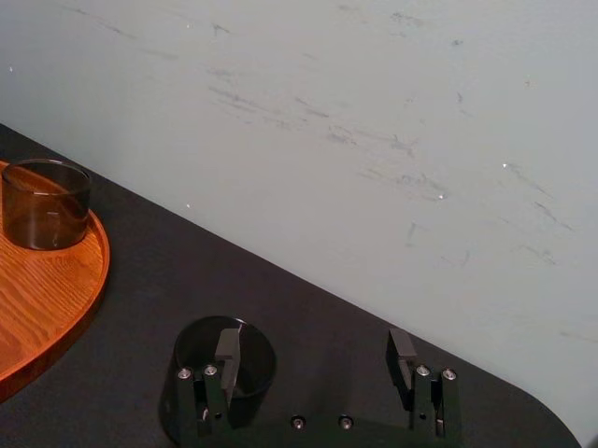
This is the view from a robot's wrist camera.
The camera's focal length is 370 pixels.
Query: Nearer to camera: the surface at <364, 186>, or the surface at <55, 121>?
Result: the surface at <364, 186>
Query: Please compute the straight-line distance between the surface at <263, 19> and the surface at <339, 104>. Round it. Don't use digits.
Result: twelve centimetres
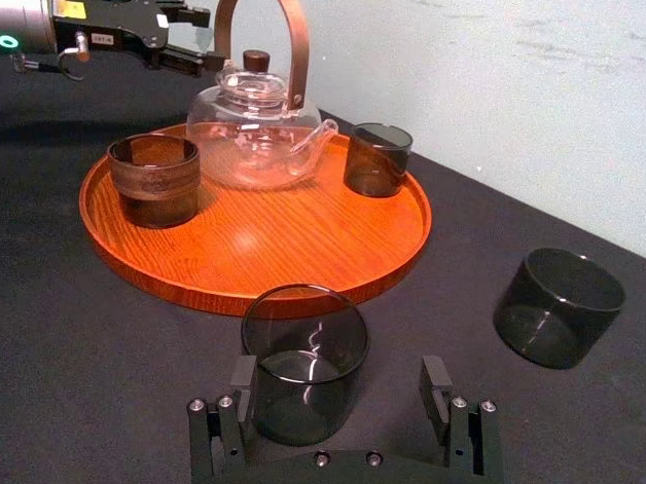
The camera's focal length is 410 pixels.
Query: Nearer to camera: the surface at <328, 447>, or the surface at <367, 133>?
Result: the surface at <328, 447>
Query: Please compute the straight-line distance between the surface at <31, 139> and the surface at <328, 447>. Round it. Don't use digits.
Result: forty-seven centimetres
